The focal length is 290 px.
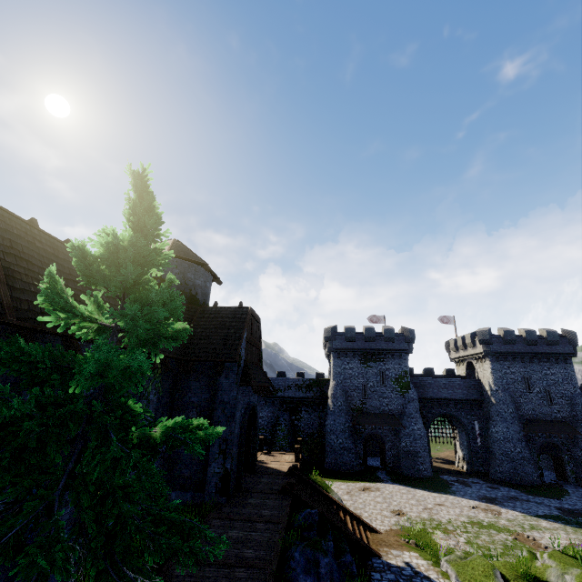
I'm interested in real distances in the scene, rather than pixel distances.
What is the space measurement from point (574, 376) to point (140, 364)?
4928 centimetres

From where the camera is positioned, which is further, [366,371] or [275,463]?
[366,371]

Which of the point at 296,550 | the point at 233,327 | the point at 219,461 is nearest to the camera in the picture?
the point at 296,550

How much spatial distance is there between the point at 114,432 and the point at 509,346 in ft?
147

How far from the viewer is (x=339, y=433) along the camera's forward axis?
115 ft

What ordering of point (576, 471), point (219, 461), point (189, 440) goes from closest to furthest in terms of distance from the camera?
1. point (189, 440)
2. point (219, 461)
3. point (576, 471)

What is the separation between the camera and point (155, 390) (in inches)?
472

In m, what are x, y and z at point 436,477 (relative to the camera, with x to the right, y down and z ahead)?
(16.39, 21.11, 32.88)

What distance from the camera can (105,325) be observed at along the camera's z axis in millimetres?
5812

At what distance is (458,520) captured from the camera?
21125 millimetres

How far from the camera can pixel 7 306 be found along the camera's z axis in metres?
6.09

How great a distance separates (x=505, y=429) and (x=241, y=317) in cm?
3617

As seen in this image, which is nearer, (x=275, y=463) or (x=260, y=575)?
(x=260, y=575)

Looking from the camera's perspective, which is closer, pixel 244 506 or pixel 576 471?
pixel 244 506

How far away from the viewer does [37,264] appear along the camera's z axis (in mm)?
7793

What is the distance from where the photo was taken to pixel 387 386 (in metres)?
37.1

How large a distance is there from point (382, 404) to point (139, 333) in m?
36.7

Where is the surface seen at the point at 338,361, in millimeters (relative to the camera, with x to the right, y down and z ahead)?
(6332, 9347, 38594)

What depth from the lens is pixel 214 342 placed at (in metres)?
14.8

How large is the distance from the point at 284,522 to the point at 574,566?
11223 mm

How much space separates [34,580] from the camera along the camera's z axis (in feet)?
10.5

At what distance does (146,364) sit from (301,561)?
7995 millimetres

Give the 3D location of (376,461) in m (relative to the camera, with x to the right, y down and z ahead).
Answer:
(11.52, 23.11, 39.44)
